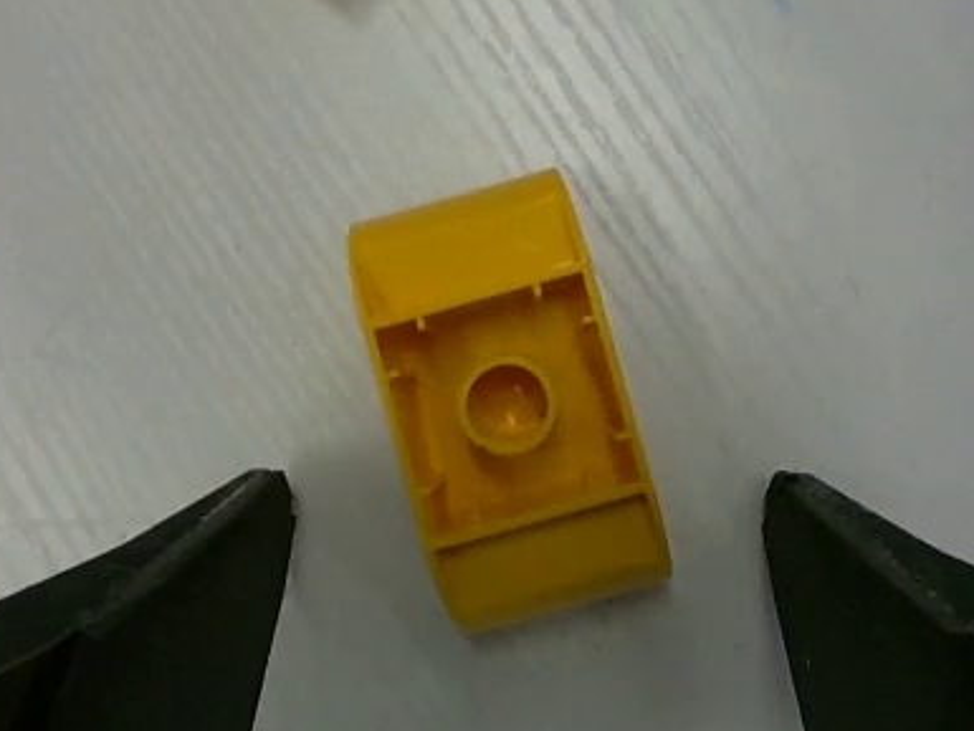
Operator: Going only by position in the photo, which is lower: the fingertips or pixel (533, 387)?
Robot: The fingertips.
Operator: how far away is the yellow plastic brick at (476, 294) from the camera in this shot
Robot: 13 centimetres.
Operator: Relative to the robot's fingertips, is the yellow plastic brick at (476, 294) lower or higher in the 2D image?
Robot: Higher.
